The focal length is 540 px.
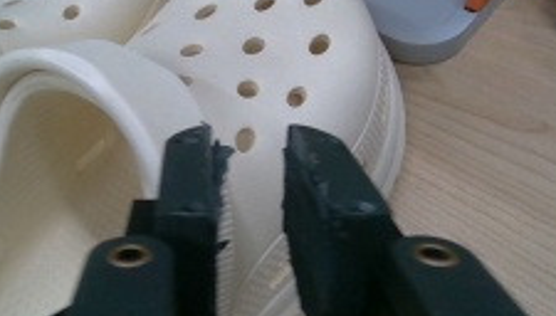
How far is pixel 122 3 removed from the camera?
223 millimetres

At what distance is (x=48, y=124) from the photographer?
0.516 feet

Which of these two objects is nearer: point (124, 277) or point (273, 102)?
point (124, 277)

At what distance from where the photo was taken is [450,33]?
24.2 cm

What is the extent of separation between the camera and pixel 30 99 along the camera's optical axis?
144 mm

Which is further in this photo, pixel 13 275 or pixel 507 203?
pixel 507 203

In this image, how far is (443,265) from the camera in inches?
2.81

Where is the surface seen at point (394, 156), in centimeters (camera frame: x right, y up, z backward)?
(4.3, 0.1, -20.9)

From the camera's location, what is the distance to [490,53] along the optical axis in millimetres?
249

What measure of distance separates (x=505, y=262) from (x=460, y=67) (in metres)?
0.090

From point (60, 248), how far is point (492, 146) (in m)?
0.167

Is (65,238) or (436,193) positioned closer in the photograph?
(65,238)

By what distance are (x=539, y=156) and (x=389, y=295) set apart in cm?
16.9

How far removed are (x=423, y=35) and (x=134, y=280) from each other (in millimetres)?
208

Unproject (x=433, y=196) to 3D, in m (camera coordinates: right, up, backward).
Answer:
(0.058, -0.014, -0.215)

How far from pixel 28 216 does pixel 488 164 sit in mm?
170

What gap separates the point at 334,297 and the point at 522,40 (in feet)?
0.694

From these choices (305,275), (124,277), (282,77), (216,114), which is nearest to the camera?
(124,277)

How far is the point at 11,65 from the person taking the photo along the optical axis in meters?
0.131

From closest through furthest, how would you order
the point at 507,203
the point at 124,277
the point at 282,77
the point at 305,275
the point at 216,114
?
1. the point at 124,277
2. the point at 305,275
3. the point at 216,114
4. the point at 282,77
5. the point at 507,203

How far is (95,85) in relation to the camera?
107mm

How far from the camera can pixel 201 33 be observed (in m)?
0.184

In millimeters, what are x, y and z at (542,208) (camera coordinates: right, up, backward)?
(94, -18, -208)
